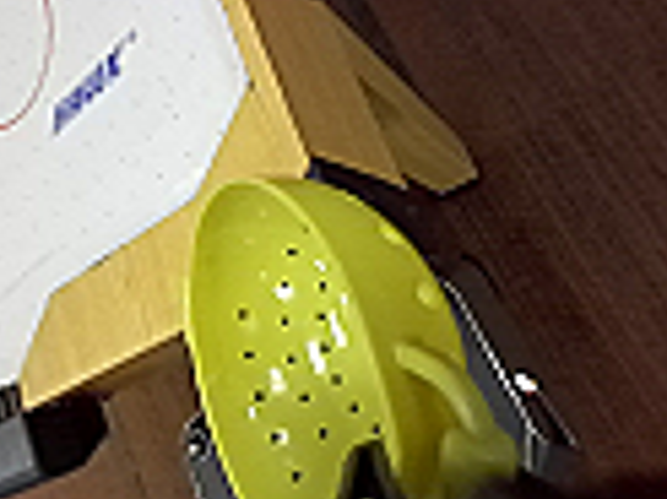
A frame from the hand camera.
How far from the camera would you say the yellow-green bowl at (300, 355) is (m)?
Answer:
Roughly 0.219 m
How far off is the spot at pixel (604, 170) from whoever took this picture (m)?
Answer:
Roughly 0.835 m
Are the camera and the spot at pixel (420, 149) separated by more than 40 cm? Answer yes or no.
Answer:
Yes
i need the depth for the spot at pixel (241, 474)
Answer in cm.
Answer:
Roughly 21.0 cm
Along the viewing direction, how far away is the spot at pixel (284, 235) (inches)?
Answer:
Roughly 8.4 in
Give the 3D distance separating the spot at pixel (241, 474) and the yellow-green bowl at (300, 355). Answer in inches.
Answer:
Roughly 2.2 in
